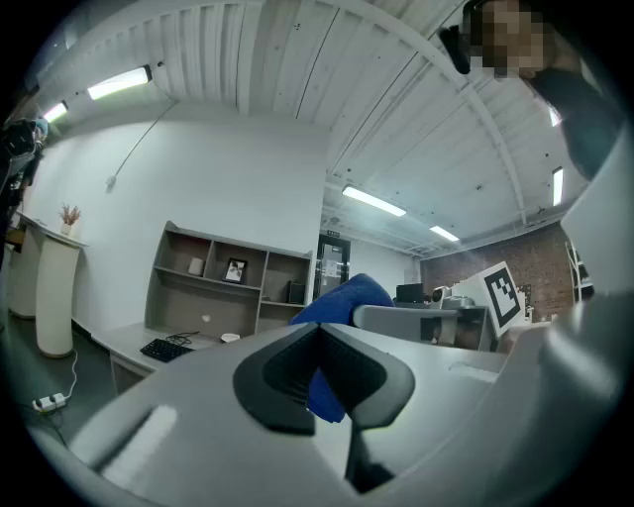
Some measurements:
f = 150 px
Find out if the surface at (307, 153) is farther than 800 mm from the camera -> yes
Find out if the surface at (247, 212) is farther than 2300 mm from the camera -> no
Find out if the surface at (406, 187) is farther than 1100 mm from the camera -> yes
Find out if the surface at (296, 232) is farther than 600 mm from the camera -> yes
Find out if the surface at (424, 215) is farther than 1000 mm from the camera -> yes
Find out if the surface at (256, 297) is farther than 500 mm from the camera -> yes
